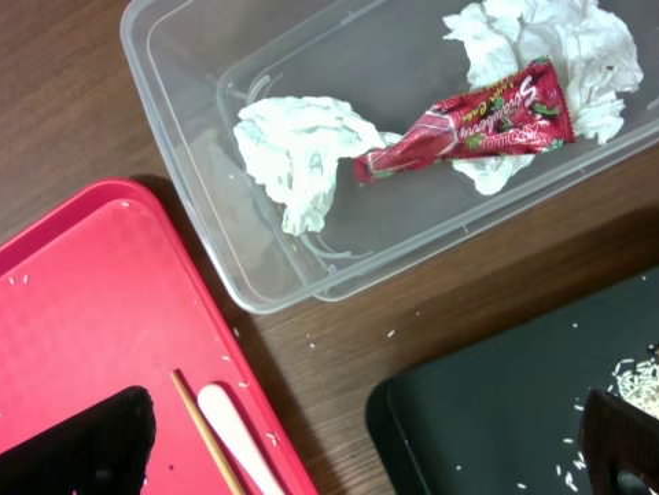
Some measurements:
Find how much deeper the surface at (x=120, y=103) is than the surface at (x=655, y=191) in this image.
[A] 4 inches
[B] 2 inches

A

Is the surface at (x=522, y=76) located more distant from the camera compared to the surface at (x=15, y=395)?
[A] Yes
[B] No

B

Is the surface at (x=247, y=162) farther from the camera than the surface at (x=88, y=101), or is it the other way around?
[A] the surface at (x=247, y=162)
[B] the surface at (x=88, y=101)

B

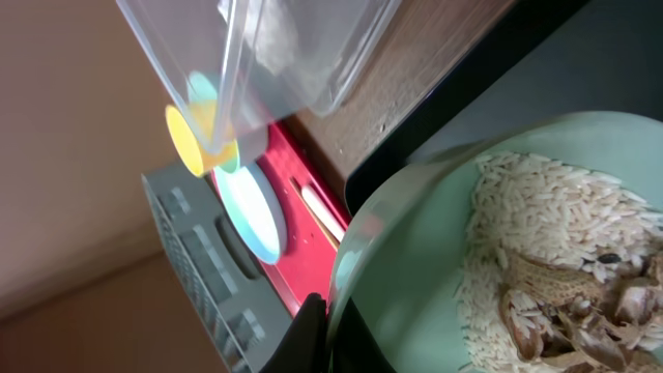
Is the surface at (x=494, y=121) located more distant from the camera compared to the surface at (x=317, y=225)?
[A] Yes
[B] No

B

Is the surface at (x=113, y=207) farther from the camera than the surface at (x=203, y=247), or is it the other way around?
[A] the surface at (x=203, y=247)
[B] the surface at (x=113, y=207)

B

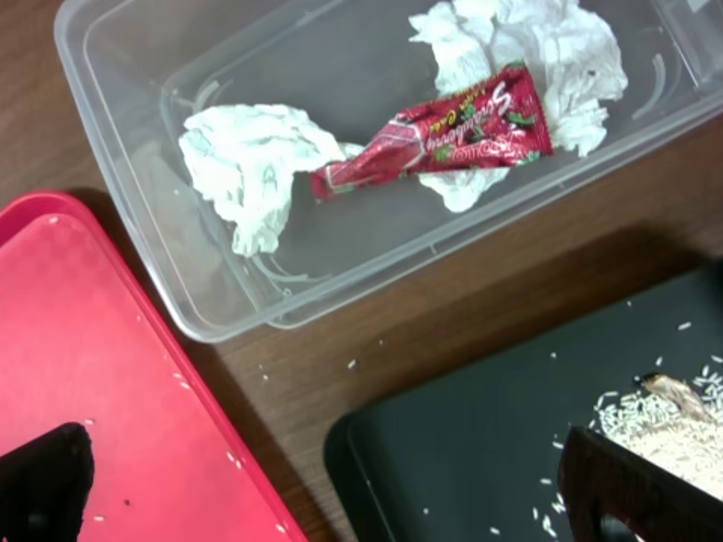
Is the surface at (x=127, y=32) located more distant from the camera compared to the surface at (x=457, y=414)?
[A] Yes
[B] No

B

